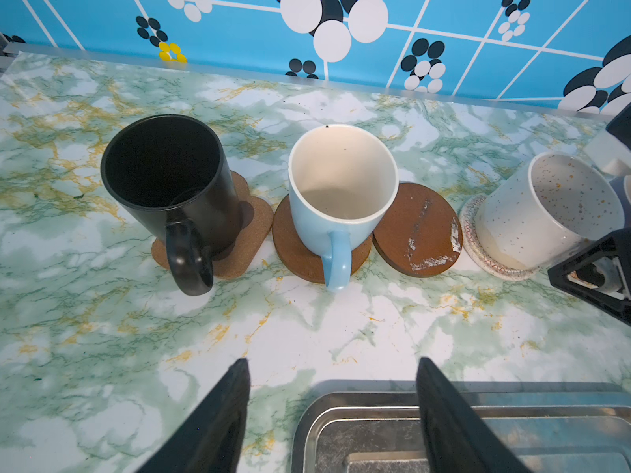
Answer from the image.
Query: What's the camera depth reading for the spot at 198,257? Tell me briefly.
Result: 208 mm from the camera.
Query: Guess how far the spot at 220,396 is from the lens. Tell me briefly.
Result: 78 mm from the camera.
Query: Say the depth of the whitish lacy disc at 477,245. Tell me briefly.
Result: Roughly 300 mm from the viewpoint.
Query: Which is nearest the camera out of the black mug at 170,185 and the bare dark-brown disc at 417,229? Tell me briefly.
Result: The black mug is nearer the lens.
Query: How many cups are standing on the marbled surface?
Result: There are three cups.
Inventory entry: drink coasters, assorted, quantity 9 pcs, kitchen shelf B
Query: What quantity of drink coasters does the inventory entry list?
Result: The entry lists 9 pcs of drink coasters.
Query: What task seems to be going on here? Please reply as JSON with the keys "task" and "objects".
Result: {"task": "placing cups on coasters", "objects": ["cups", "coasters"]}
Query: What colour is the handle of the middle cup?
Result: The handle of the middle cup is light blue.
